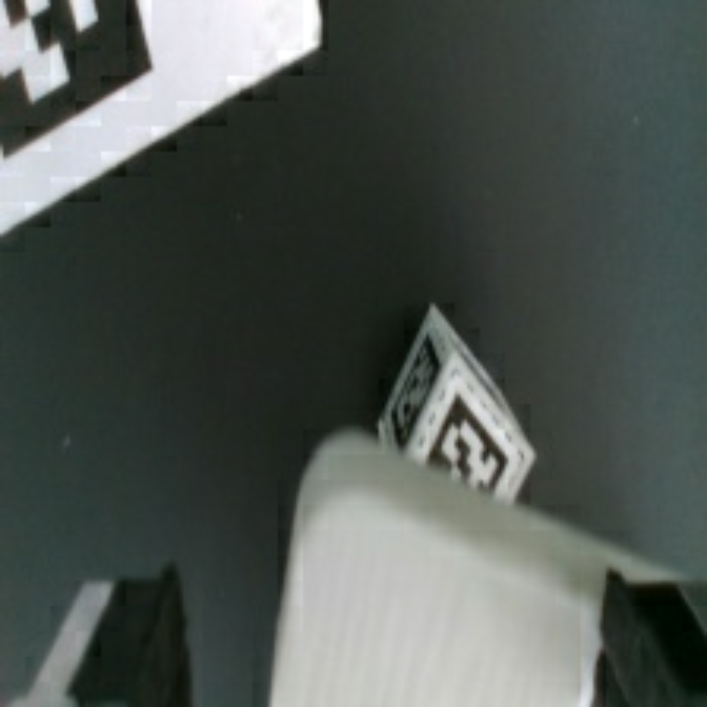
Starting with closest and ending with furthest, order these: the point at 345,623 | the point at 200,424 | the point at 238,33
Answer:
the point at 345,623
the point at 238,33
the point at 200,424

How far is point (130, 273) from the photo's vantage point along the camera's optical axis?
0.16 meters

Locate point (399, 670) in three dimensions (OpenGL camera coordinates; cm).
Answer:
(0.7, -2.9, -8.0)

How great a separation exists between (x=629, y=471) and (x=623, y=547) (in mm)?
17

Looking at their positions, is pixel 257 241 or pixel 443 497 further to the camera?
pixel 257 241

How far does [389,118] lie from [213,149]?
0.05 meters

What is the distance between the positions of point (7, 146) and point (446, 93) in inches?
5.15

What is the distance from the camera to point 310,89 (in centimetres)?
15.1

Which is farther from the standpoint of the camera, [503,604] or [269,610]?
[269,610]

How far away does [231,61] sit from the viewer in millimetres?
148

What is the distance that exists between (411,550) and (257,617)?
11.9cm

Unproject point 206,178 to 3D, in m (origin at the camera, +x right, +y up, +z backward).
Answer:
(-0.047, 0.029, -0.153)

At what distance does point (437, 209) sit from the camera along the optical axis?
160 mm

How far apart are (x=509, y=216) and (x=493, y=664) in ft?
0.33

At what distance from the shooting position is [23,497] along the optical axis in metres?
0.17

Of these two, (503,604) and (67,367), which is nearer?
(503,604)

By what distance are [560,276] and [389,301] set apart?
0.06m

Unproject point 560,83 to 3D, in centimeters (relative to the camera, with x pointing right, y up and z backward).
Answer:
(6.3, 4.7, -15.7)

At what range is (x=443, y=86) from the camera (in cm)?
15.4

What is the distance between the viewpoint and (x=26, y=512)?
0.549 ft

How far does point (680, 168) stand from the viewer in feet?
0.54

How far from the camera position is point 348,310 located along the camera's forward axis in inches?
6.45

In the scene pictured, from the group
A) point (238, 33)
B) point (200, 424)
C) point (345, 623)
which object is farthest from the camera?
point (200, 424)
